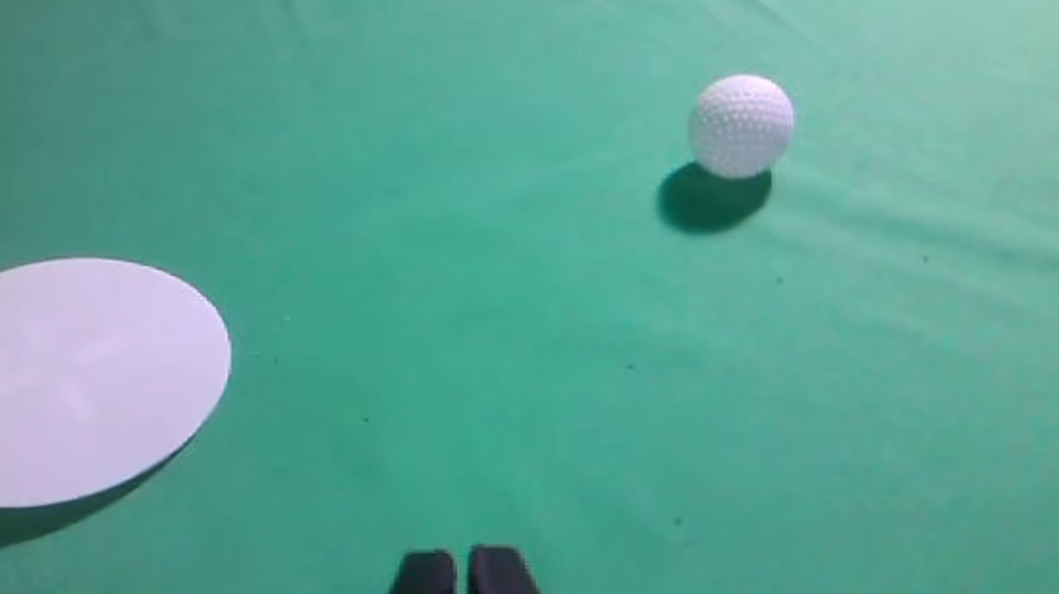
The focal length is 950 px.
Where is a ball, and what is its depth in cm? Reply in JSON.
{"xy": [743, 128], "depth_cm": 35.9}
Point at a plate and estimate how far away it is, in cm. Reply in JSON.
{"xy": [47, 378], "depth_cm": 33.1}
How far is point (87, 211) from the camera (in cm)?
41.3
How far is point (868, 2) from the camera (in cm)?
47.5
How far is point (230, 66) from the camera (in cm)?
49.1
